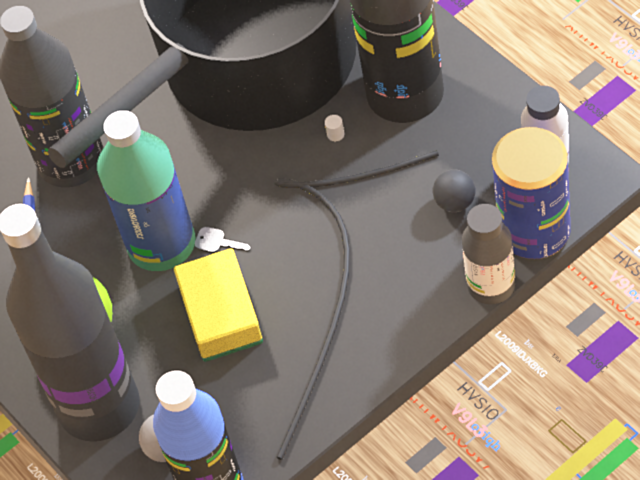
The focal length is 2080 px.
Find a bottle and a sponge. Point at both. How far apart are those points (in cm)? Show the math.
Bottle: pixel (67, 333), depth ≈ 170.7 cm
Sponge: pixel (218, 305), depth ≈ 187.9 cm
Gap across the image ≈ 11.7 cm
Depth gap = 187.9 - 170.7 = 17.2 cm
Straight-line distance = √(gap across the image² + depth gap²) = √(11.7² + 17.2²) = 20.8 cm
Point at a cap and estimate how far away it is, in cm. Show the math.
Location: (334, 128)
Edge pixels: (332, 115), (337, 140)
Span in the image = √((337 - 332)² + (140 - 115)²) = 25 px
True span ≈ 2.5 cm
Depth = focal length · true span / span in the image = 2080 · 2.5 / 25 = 208.0 cm
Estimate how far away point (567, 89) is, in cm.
279.0
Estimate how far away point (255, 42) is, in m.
2.080
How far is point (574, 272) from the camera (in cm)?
263.3
